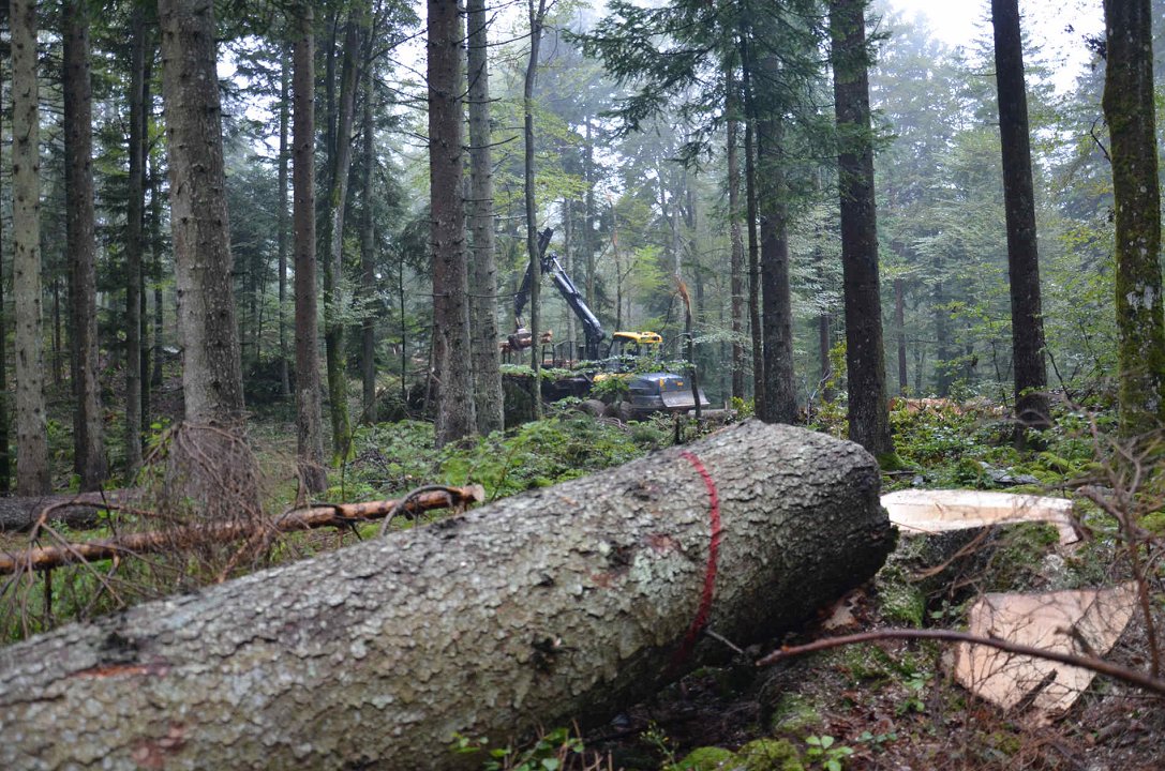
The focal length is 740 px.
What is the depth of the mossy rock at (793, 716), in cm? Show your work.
Edges: (770, 718), (822, 718)
Real size ≈ 23.7 cm
Size in pixels = 822 − 770 = 52 px
Depth = focal length × real size / size in pixels = 740 × 23.7 / 52 = 337.3 cm
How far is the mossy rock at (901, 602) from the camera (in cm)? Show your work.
Edges: (876, 600), (925, 600)
Real size ≈ 27.8 cm
Size in pixels = 925 − 876 = 49 px
Depth = focal length × real size / size in pixels = 740 × 27.8 / 49 = 419.8 cm
